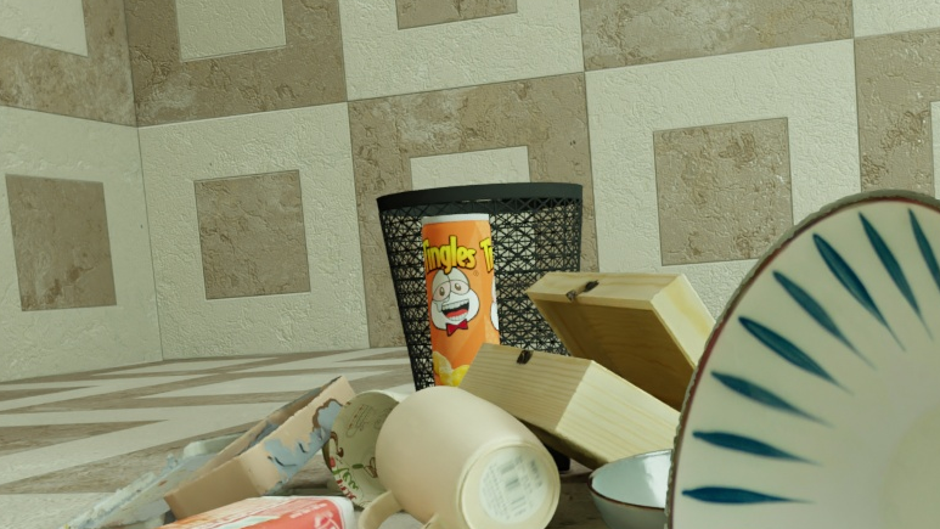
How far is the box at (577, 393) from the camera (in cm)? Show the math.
Edge pixels: (465, 375), (693, 373)
Physical size ≈ 14.8 cm
Size in the image = √((693 - 465)² + (375 - 373)²) = 228 px
Focal length ≈ 1120 px
Distance from the camera = focal length · physical size / size in the image = 1120 · 14.8 / 228 = 72.7 cm
